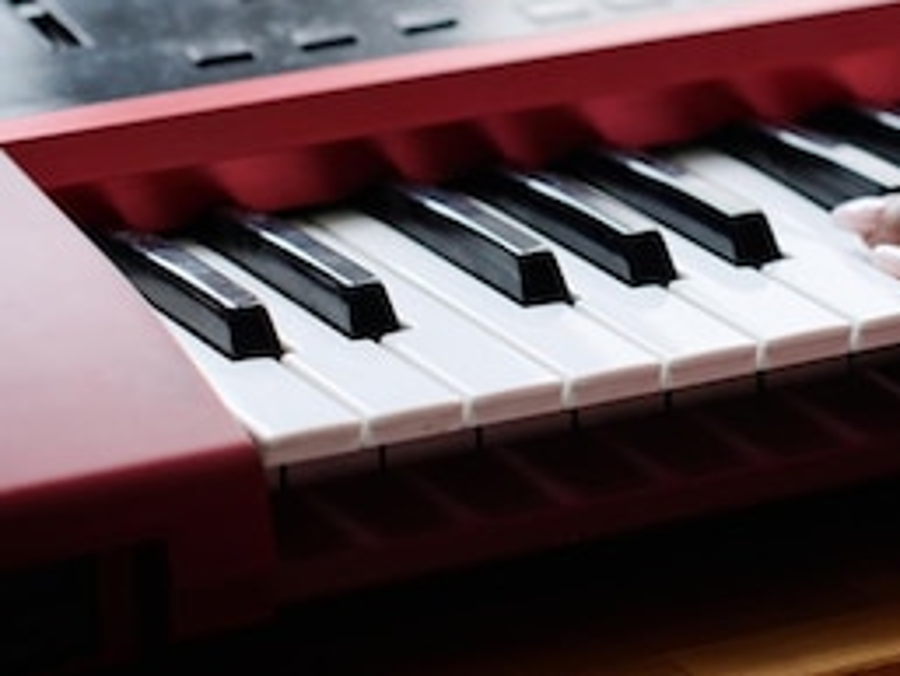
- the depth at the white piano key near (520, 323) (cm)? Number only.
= 135
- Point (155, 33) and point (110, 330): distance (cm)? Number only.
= 20
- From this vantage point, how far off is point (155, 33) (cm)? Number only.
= 147
